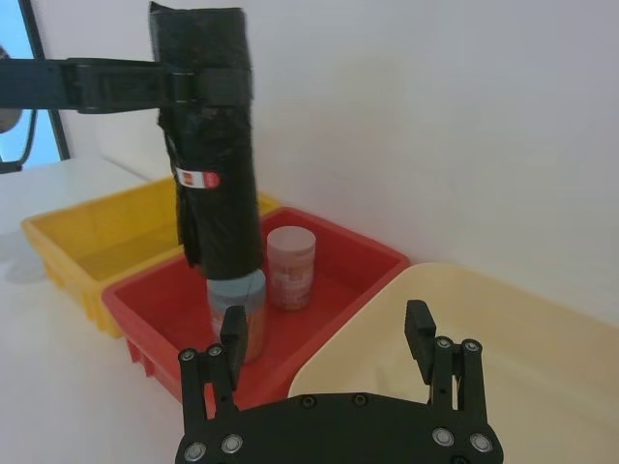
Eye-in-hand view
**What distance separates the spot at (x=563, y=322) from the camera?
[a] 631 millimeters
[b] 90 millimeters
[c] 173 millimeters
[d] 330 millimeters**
[d]

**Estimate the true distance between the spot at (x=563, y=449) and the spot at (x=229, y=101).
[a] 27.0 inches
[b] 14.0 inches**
[b]

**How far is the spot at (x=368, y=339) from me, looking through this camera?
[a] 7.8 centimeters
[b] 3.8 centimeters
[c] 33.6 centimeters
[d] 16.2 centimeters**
[c]

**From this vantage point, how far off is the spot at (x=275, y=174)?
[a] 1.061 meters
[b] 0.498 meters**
[b]

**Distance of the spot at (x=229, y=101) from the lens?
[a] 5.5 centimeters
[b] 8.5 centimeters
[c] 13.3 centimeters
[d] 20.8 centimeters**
[d]

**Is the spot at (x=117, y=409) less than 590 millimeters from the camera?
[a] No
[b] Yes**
[b]

